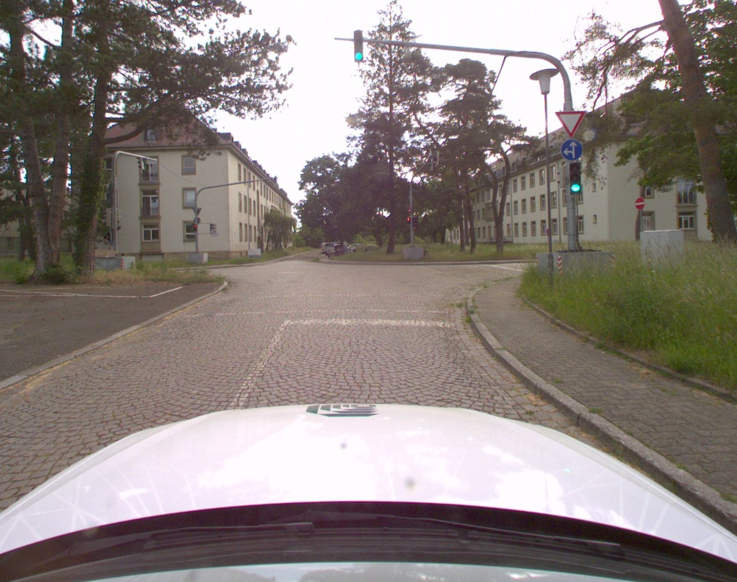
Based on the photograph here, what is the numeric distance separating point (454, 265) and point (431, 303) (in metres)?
16.0

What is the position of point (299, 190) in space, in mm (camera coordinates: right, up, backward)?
(-9102, 12973, -54263)

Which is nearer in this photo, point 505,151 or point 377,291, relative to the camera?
point 377,291

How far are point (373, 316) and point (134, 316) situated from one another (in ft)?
17.4

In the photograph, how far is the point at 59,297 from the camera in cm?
1207

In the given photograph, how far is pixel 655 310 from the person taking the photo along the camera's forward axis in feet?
18.1

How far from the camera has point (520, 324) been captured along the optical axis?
7701 millimetres

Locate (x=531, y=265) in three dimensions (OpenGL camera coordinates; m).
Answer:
(4.58, 0.77, -12.55)

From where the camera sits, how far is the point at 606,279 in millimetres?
6895

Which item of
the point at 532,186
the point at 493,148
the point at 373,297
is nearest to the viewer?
the point at 373,297

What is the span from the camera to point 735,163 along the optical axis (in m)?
19.7

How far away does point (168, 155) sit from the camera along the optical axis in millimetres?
42026

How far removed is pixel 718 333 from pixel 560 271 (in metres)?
4.97

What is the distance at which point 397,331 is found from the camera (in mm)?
7452

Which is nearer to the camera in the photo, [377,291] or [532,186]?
[377,291]

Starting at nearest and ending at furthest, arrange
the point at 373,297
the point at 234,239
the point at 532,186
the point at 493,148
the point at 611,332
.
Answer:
the point at 611,332 < the point at 373,297 < the point at 493,148 < the point at 234,239 < the point at 532,186

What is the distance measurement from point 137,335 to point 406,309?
219 inches

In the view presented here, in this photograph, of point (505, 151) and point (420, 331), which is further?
point (505, 151)

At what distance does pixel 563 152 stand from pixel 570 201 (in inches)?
1838

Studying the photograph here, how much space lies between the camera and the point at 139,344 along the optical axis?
6881mm

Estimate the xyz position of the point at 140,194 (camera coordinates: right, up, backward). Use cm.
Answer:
(-2395, 985, -4221)

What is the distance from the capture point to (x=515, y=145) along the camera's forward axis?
3041cm

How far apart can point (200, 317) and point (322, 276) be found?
10.6 m
